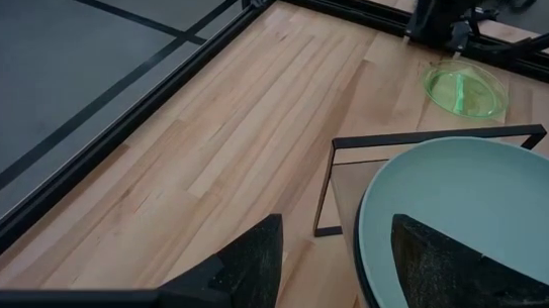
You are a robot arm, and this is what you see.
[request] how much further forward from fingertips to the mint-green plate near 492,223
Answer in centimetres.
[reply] 12.3
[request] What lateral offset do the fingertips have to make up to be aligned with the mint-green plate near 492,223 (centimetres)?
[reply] 12.6 to the right
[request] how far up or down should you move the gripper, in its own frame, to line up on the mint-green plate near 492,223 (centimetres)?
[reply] 6.2 down
